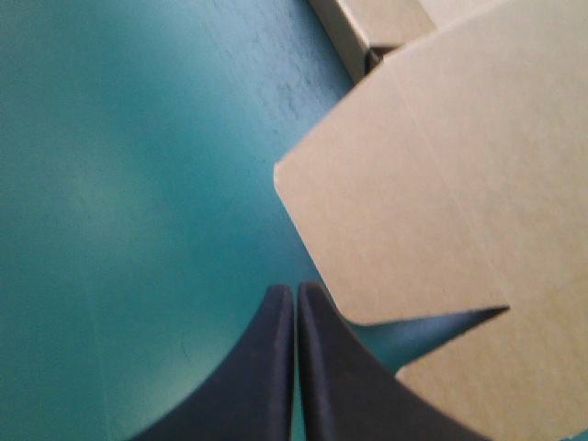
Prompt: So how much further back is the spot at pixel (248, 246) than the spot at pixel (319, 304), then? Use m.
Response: Depth difference is 0.269 m.

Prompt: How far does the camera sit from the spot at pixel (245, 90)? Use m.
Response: I'd estimate 0.407 m.

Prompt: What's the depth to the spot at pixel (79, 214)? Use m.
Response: About 0.408 m.

